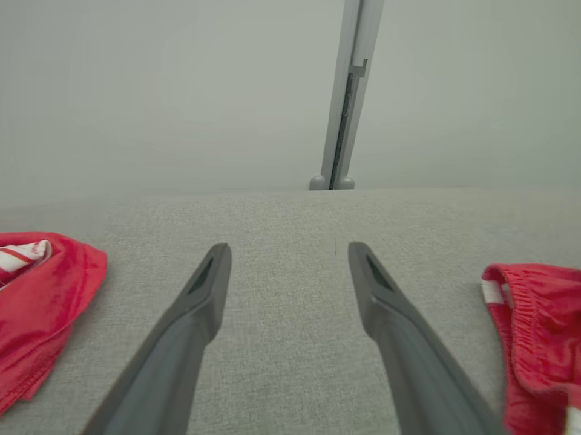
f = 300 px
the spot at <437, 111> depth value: 69.4 cm
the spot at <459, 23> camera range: 59.5 cm
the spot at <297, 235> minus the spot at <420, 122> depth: -39.8 cm
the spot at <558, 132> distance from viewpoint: 77.7 cm
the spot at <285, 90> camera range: 62.6 cm
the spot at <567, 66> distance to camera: 67.6 cm
